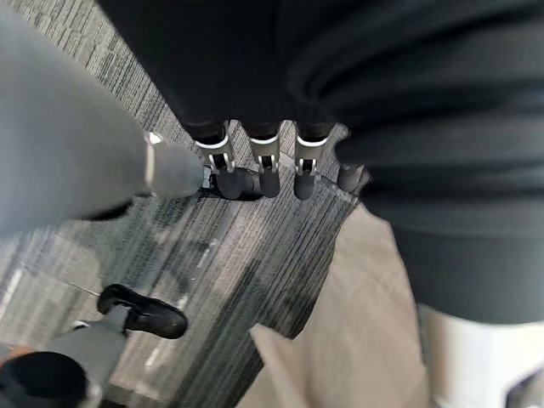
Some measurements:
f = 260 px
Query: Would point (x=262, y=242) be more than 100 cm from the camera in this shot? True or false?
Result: false
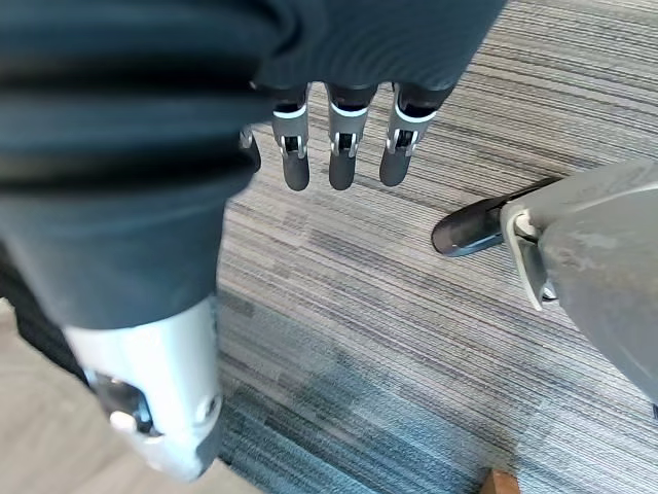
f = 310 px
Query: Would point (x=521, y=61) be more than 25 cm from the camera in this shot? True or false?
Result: true
